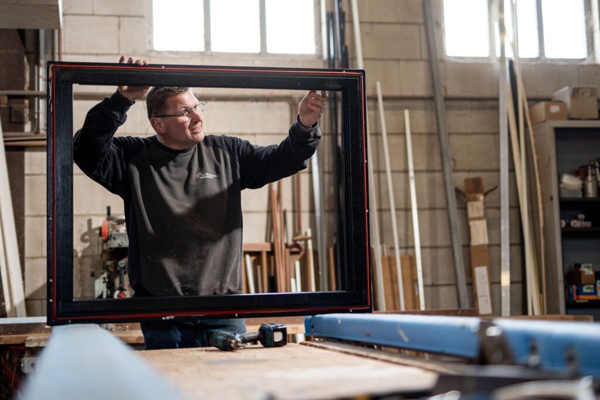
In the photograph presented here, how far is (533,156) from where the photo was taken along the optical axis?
4.62 m

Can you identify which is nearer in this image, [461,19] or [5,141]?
[5,141]

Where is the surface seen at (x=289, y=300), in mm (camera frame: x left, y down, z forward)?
(31, 289, 1828)

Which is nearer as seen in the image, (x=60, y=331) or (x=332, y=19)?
(x=60, y=331)

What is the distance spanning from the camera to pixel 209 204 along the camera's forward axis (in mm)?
1961

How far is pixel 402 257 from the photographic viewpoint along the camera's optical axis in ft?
15.0

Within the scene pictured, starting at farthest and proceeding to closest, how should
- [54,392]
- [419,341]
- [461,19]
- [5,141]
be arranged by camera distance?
[461,19] > [5,141] > [419,341] > [54,392]

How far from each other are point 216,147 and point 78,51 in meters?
2.81

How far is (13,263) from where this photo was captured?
3855mm

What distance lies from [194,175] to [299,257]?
8.59ft

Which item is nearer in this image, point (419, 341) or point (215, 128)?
point (419, 341)

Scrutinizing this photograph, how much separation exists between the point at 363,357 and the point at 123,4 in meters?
3.83

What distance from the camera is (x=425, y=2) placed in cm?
482

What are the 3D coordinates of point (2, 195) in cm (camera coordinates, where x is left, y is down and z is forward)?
(179, -2, 382)

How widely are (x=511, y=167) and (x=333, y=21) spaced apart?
1.72m

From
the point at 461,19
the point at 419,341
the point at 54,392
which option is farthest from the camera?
the point at 461,19

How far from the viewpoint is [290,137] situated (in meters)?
1.98

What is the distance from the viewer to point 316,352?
1.49 m

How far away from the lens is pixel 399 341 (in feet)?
4.48

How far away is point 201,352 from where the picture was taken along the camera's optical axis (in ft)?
5.18

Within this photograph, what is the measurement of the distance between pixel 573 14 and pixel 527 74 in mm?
757

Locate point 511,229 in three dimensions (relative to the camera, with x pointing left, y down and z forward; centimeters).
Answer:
(-159, 22, 477)

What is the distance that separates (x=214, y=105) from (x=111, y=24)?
91 centimetres
